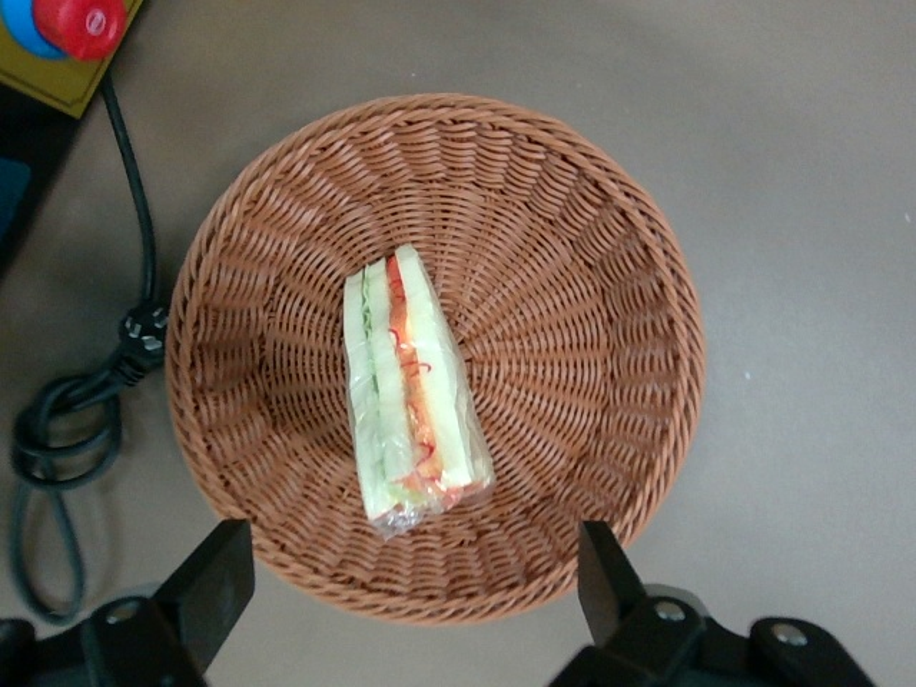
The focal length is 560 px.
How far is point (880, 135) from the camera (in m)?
0.347
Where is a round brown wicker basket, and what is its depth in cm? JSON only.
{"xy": [551, 256], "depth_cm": 33.6}
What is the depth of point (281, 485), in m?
0.335
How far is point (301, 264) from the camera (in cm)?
33.7
